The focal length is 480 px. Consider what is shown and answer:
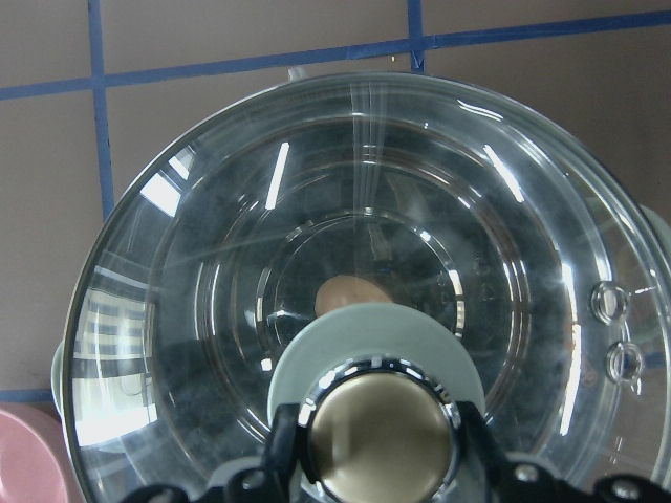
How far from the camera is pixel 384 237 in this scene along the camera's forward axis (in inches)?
11.60

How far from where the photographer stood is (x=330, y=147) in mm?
251

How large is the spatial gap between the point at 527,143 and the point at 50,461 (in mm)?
389

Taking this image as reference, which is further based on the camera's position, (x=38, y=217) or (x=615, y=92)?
(x=38, y=217)

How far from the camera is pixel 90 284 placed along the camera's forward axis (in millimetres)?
207

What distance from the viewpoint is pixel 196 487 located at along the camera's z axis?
0.753 feet

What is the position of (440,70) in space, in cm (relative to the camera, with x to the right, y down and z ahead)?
(7.0, -12.6, 34.4)

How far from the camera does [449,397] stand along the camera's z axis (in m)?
0.144

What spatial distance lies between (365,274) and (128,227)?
0.458 feet

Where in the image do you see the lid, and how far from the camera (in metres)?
(211, 263), 0.267 metres

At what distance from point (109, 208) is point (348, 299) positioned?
0.214m

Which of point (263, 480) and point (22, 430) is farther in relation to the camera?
point (22, 430)

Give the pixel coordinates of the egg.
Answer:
(351, 294)

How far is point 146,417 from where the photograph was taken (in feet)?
0.751

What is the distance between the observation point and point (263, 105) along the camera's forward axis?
0.704 feet

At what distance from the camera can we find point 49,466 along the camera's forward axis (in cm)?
35.8

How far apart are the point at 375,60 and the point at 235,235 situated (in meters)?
0.172

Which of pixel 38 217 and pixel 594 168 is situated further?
pixel 38 217

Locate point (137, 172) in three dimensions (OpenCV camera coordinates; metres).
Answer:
(-0.154, -0.057, 0.366)
